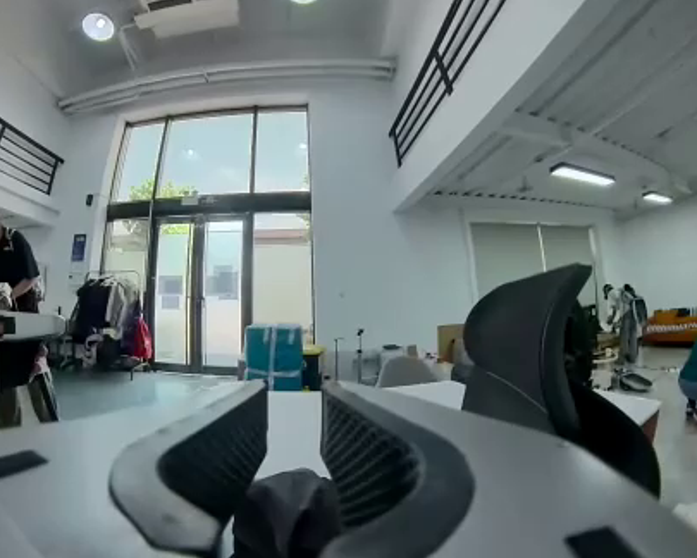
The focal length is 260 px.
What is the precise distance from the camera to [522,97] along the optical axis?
4.406 feet

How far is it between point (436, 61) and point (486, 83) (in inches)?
45.70

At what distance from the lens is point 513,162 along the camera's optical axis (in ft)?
8.85

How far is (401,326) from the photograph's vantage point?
342.6 centimetres

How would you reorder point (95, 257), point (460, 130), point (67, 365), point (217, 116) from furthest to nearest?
point (217, 116)
point (95, 257)
point (67, 365)
point (460, 130)

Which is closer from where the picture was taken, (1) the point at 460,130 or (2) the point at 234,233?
(1) the point at 460,130

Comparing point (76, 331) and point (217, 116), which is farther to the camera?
point (217, 116)

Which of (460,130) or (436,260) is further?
(436,260)

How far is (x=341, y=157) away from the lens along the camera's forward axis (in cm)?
351.4

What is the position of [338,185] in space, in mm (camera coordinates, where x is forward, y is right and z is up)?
(3480, -120, 1298)

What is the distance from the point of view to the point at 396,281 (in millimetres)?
3466

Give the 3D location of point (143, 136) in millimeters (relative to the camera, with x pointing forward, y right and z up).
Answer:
(3211, -3453, 2423)

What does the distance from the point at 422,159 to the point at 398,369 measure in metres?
2.08

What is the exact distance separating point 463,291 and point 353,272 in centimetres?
157.3

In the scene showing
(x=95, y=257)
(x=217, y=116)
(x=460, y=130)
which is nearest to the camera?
(x=460, y=130)

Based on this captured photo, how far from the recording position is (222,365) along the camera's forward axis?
10.666 ft

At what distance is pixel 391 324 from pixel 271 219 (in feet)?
7.17

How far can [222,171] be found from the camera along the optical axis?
3.40m

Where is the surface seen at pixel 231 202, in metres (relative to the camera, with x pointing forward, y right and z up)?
(3.351, -1.652, 1.086)

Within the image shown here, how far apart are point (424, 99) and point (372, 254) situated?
2017 mm

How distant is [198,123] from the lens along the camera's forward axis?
3393mm

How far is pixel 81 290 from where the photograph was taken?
99.46 inches

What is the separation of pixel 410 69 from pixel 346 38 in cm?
152.4
